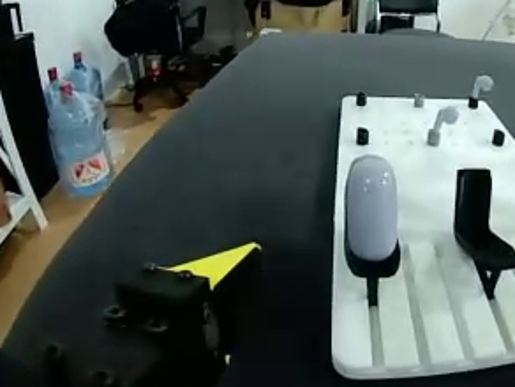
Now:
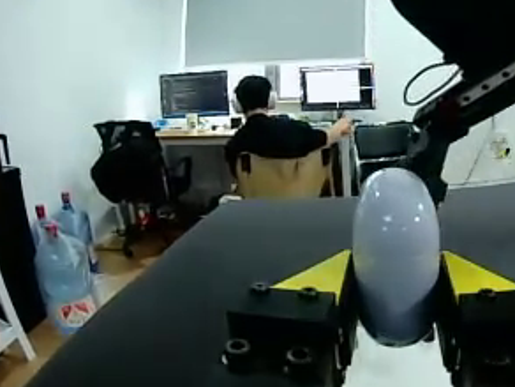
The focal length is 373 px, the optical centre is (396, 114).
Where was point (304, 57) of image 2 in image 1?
out of view
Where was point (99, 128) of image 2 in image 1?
out of view
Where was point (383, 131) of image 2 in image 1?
out of view
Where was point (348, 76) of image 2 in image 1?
out of view
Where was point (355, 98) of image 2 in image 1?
out of view
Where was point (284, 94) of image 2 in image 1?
out of view
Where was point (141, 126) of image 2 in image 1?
out of view
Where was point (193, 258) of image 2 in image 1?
[248, 76]
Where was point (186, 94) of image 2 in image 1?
out of view
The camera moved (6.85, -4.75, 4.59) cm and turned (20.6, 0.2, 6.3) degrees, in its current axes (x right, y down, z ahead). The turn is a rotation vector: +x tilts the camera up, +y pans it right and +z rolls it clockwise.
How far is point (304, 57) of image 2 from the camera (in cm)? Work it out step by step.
Same point in image 1: out of view, so can't triangulate
Estimated depth ≈ 286.5 cm
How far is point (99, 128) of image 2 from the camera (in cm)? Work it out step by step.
Same point in image 1: out of view, so can't triangulate
Estimated depth ≈ 163.4 cm
